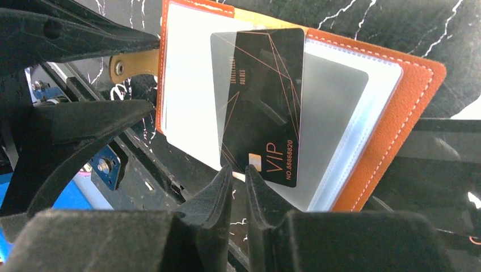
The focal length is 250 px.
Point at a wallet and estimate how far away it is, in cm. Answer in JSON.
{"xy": [371, 84], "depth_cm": 10.7}
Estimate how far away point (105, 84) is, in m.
0.241
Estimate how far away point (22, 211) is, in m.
0.108
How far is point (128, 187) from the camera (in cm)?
29.5
